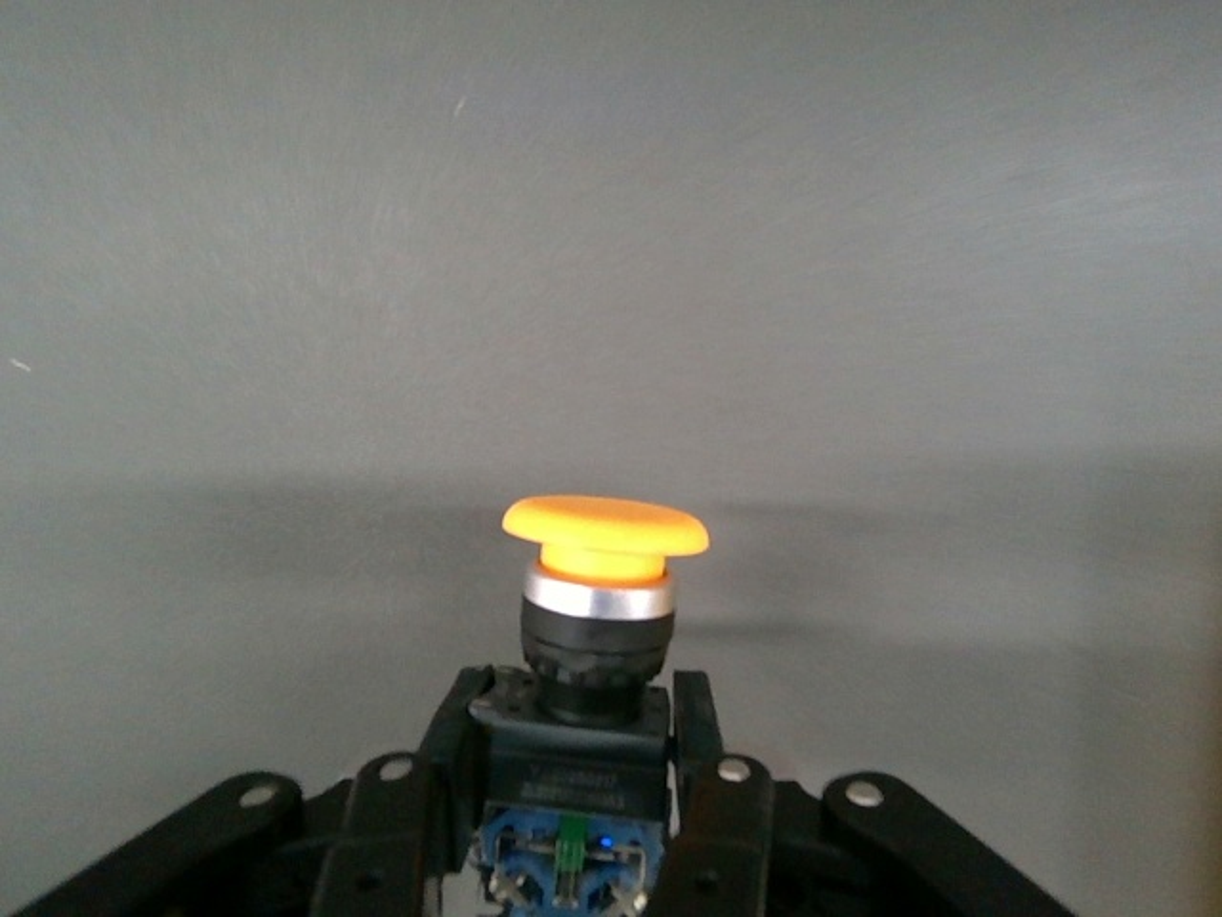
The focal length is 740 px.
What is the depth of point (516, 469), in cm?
22.4
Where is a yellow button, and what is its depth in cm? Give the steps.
Location: (600, 539)
Endpoints: (511, 534), (705, 548)
Apparent size = sqrt((705 - 511)^2 + (548 - 534)^2) = 195 px
Physical size ≈ 3.6 cm
Distance from the camera = focal length * physical size / apparent size = 740 * 3.6 / 195 = 13.7 cm
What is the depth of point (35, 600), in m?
0.246
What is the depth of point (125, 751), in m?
0.251
